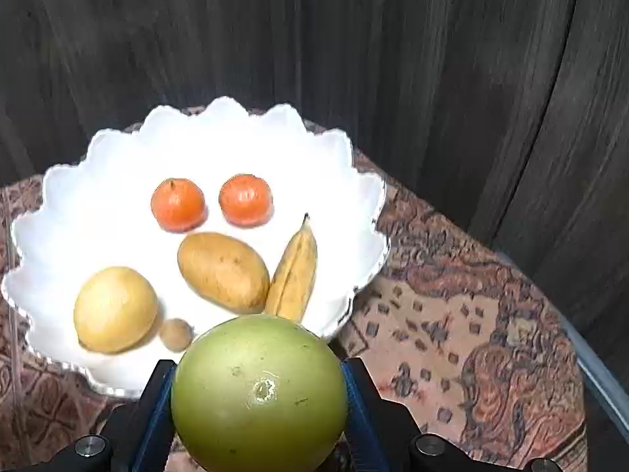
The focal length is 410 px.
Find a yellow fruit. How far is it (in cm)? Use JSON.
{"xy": [116, 308], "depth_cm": 24.6}
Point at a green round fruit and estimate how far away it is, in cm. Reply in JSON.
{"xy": [259, 397], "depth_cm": 8.5}
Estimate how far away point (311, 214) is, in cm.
33.1
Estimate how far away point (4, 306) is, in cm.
31.4
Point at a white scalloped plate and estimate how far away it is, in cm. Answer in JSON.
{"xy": [96, 177], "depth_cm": 34.9}
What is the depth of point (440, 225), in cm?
34.8
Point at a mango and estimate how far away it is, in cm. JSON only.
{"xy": [223, 271], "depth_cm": 27.4}
